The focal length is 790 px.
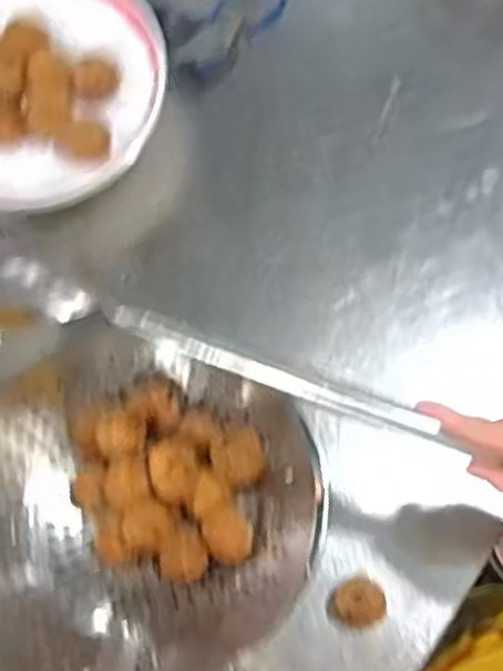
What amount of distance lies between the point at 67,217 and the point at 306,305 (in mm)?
261

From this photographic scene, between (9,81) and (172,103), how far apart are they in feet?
0.505

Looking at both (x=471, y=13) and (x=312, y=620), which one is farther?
(x=471, y=13)

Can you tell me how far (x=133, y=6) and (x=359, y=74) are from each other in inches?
9.13

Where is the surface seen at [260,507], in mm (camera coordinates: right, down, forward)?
(10, 147, 667)

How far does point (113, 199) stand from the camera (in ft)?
2.725

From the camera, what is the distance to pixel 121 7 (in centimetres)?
78.1

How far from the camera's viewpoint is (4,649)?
2.153 feet

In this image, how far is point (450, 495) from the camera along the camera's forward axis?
0.674m

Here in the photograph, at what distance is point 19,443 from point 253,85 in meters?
0.424

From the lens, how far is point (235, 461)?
0.659 meters

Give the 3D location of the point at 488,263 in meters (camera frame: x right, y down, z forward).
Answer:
(0.231, -0.069, 0.743)

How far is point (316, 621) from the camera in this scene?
66.3 cm

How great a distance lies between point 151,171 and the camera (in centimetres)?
84.1

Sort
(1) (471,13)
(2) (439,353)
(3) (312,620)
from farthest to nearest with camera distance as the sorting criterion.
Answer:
(1) (471,13), (2) (439,353), (3) (312,620)

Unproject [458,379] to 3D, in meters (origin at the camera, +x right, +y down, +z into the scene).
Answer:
(0.196, 0.042, 0.721)

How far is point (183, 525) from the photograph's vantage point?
0.659 metres

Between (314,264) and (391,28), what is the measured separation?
0.275 m

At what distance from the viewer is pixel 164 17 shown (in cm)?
81.7

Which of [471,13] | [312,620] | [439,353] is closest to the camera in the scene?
[312,620]

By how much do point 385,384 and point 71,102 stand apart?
0.394m
